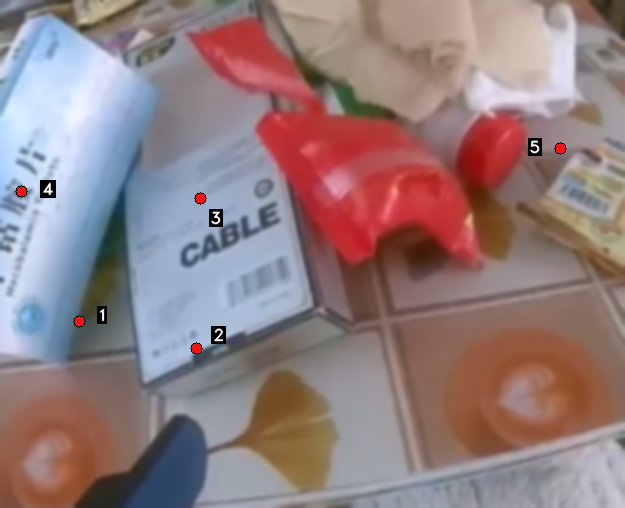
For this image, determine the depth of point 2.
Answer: 0.186 m
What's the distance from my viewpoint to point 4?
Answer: 0.196 m
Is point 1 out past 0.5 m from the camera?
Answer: no
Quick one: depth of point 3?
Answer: 0.212 m
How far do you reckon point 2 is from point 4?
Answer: 0.095 m
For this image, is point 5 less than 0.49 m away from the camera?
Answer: yes
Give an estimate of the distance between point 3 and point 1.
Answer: 0.093 m
